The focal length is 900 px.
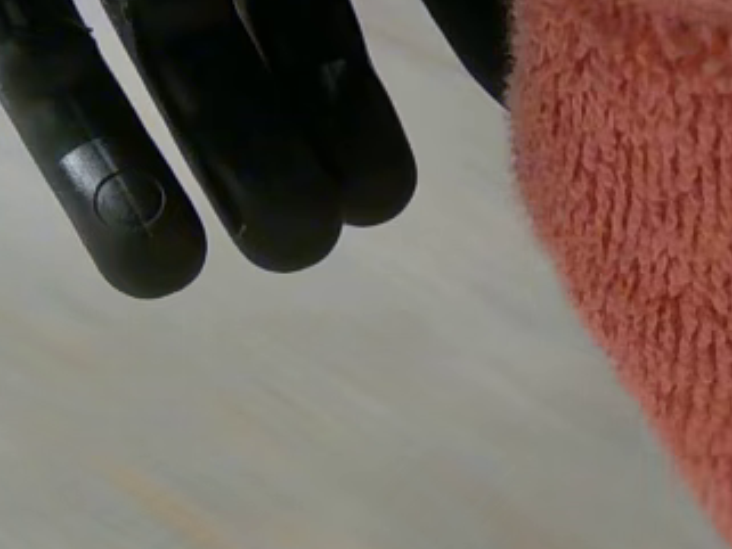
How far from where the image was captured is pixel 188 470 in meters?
0.552

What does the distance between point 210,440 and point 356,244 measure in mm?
152

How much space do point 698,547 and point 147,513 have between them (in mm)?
326

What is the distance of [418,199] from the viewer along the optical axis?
1.860 feet

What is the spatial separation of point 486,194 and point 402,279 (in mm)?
75

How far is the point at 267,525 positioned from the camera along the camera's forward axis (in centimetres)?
53.7

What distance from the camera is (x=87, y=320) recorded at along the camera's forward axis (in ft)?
1.921

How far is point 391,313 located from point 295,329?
0.061m

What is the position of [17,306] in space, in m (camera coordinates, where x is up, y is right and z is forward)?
(-0.021, -0.231, 0.596)

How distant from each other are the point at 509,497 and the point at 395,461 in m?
0.070

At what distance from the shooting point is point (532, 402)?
20.79 inches

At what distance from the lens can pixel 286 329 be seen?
56.1 cm

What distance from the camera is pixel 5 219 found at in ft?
2.006

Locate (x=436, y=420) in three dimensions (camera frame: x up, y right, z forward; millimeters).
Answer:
(-87, 42, 534)

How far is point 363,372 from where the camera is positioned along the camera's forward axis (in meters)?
0.548

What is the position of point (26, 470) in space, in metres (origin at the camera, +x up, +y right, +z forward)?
(-0.124, -0.215, 0.569)

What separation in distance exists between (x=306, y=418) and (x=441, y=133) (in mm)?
199

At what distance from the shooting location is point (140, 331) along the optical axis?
578mm
